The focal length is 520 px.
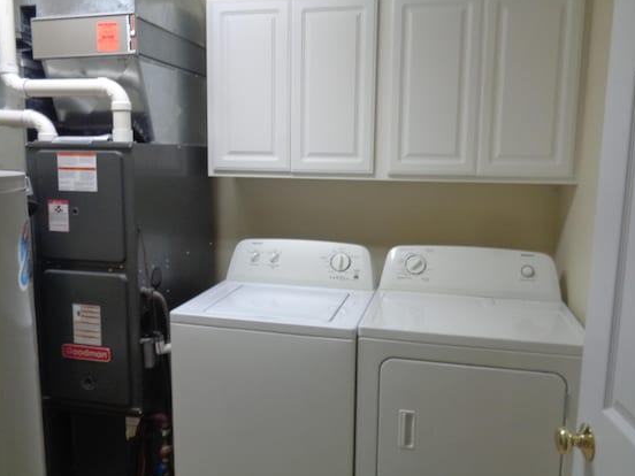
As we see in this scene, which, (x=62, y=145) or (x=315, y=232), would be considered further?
(x=315, y=232)

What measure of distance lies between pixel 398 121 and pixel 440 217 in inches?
21.6

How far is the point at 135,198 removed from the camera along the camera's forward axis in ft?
6.06

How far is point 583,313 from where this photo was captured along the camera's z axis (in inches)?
72.5

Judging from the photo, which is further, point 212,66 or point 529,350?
point 212,66

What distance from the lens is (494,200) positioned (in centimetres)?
229

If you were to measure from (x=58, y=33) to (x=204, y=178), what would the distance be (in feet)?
2.67

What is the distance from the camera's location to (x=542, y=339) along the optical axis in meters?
1.62

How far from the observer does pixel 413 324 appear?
1.74m

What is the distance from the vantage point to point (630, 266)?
0.89 m

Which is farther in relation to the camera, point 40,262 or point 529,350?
point 40,262

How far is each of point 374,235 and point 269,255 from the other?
51cm

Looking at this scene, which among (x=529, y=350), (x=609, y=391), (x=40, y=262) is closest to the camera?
(x=609, y=391)

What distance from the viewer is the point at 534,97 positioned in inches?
74.6

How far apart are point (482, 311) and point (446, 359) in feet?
1.09

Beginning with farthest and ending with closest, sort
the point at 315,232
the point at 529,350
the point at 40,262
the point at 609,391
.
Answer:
the point at 315,232 → the point at 40,262 → the point at 529,350 → the point at 609,391

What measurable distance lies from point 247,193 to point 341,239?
51cm

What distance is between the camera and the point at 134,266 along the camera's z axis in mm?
1876

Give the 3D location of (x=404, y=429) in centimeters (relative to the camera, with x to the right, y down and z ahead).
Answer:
(28, 63, 171)

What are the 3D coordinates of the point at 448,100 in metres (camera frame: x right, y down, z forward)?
(0.49, -0.52, 1.96)

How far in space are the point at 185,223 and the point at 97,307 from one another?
20.6 inches

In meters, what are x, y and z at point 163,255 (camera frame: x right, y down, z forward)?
(-0.62, 0.07, 2.08)

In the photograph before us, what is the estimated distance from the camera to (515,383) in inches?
63.8
